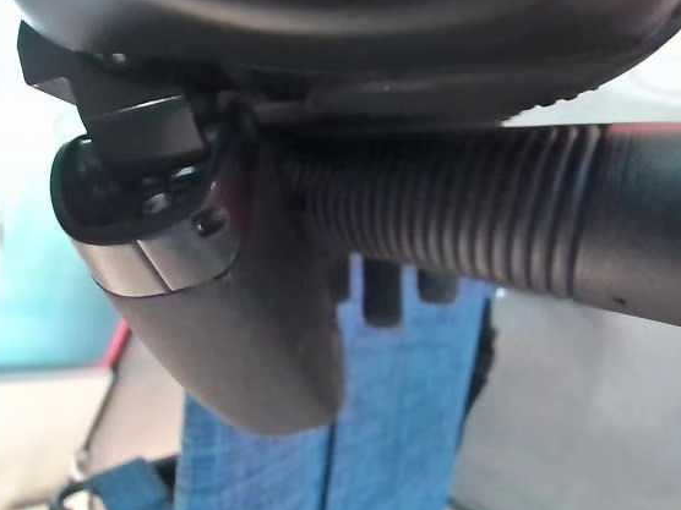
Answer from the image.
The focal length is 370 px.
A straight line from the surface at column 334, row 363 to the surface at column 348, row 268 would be 2.4 centimetres long.
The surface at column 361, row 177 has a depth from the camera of 7.0 centimetres.
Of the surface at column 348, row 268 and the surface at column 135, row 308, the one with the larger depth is the surface at column 348, row 268.
